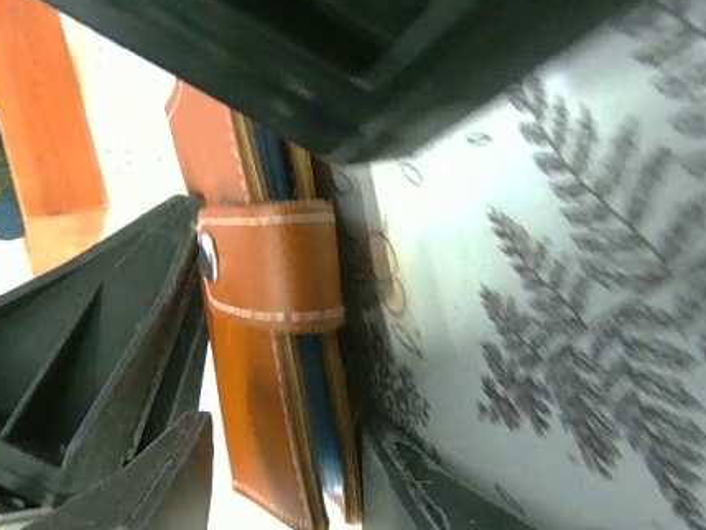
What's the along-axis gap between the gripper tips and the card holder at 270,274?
Approx. 1.1 cm.
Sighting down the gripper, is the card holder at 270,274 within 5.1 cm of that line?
Yes.
